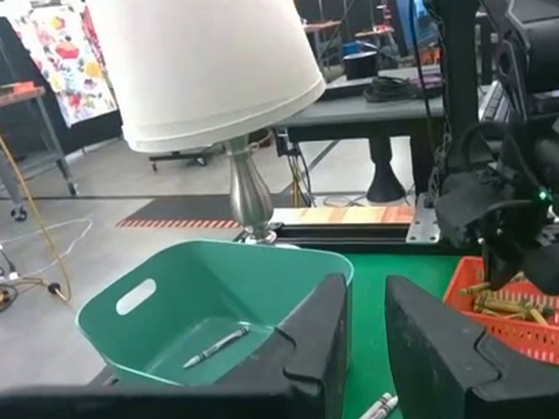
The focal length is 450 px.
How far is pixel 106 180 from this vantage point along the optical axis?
15.466ft

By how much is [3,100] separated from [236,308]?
157.83 inches

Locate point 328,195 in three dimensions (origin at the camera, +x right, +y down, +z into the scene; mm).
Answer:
(351, -100, 3118)

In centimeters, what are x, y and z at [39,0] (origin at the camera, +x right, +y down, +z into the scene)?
(-249.6, -218.7, 493.2)

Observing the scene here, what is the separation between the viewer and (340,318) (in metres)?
0.08

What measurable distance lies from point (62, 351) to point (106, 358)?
1.96 metres

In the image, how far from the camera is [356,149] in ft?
12.60

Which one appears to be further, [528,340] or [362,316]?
[362,316]

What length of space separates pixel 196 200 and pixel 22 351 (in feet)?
5.56

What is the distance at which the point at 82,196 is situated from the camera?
4377 millimetres

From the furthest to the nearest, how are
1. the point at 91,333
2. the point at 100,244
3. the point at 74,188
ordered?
the point at 74,188 > the point at 100,244 > the point at 91,333

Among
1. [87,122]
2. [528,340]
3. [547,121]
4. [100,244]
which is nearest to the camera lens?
[547,121]

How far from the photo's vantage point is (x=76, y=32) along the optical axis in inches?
206.62

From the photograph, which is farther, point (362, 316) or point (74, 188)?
point (74, 188)

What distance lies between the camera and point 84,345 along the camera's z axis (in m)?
2.19

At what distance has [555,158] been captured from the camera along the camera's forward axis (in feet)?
1.04

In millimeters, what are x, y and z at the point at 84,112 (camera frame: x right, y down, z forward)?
(-2229, -1112, 5379)

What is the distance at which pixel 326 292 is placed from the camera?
92 millimetres

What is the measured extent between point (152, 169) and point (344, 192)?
2.44 m

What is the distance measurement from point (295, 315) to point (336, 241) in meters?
0.67

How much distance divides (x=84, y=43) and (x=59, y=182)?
5.432ft

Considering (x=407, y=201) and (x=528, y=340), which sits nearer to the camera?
(x=528, y=340)

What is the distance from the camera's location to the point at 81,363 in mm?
2055
